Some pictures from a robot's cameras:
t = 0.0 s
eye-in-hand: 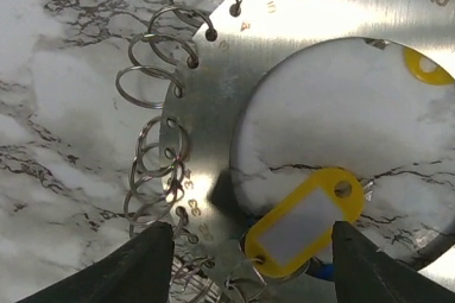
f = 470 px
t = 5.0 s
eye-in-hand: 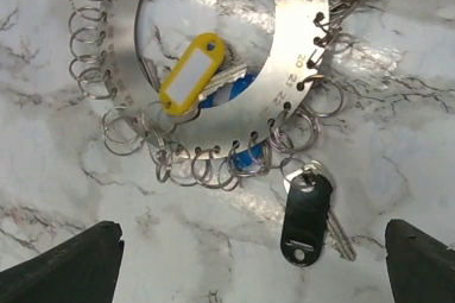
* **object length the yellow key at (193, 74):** 4.8 cm
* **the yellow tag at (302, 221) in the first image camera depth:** 16.9 cm
